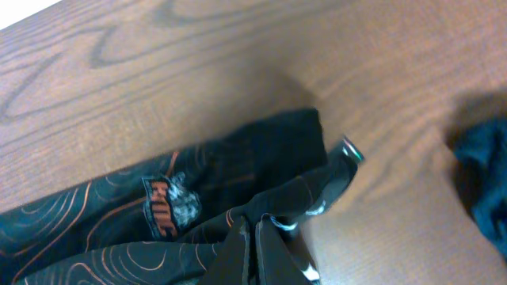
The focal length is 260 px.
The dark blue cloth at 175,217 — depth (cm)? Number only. 25.7
